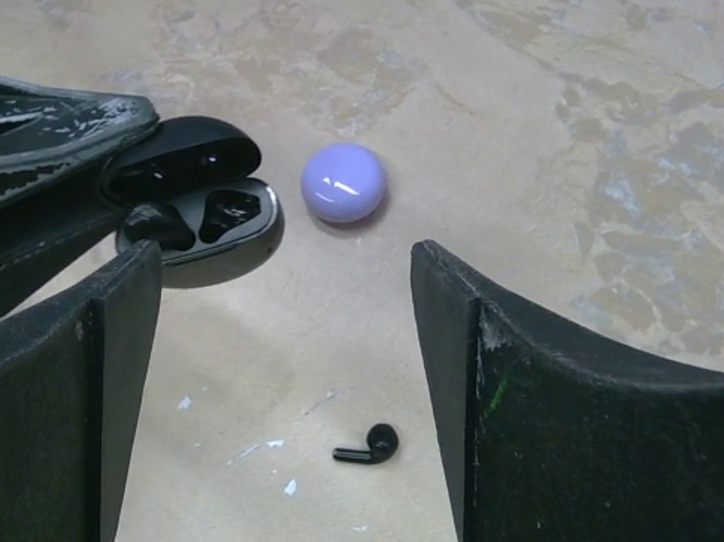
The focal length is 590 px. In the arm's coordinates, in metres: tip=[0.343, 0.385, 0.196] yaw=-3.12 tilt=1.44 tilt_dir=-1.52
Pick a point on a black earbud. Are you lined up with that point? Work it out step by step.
Black earbud: pixel (381, 438)
Going straight down, the gripper lands at: (358, 399)
Offset right in the image: about 0.011 m
Offset up in the image: about -0.019 m
Image right, in the arm's axes = (cos(yaw), sin(yaw)) = (cos(-3.12), sin(-3.12)) = (-1.000, -0.022)
Image up, in the arm's axes = (-sin(yaw), cos(yaw)) = (0.022, -1.000)
Move = offset right * image right + offset up * image up = 0.011 * (-1.000, -0.022) + (-0.019) * (0.022, -1.000) = (-0.011, 0.019) m
Target = tip + move = (0.343, 0.385) + (-0.011, 0.019) = (0.332, 0.404) m
Distance to move = sqrt((-0.011)^2 + 0.019^2) = 0.022 m
Lined up (within 0.02 m)? 0.022 >= 0.02, so no
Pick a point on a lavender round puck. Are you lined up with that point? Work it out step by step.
Lavender round puck: pixel (345, 179)
Going straight down, the gripper lands at: (358, 399)
Offset right in the image: about 0.003 m
Offset up in the image: about 0.116 m
Image right, in the arm's axes = (cos(yaw), sin(yaw)) = (cos(-3.12), sin(-3.12)) = (-1.000, -0.022)
Image up, in the arm's axes = (-sin(yaw), cos(yaw)) = (0.022, -1.000)
Move = offset right * image right + offset up * image up = 0.003 * (-1.000, -0.022) + 0.116 * (0.022, -1.000) = (0.000, -0.116) m
Target = tip + move = (0.343, 0.385) + (0.000, -0.116) = (0.343, 0.269) m
Distance to move = sqrt(0.000^2 + (-0.116)^2) = 0.116 m
Lined up (within 0.02 m)? 0.116 >= 0.02, so no
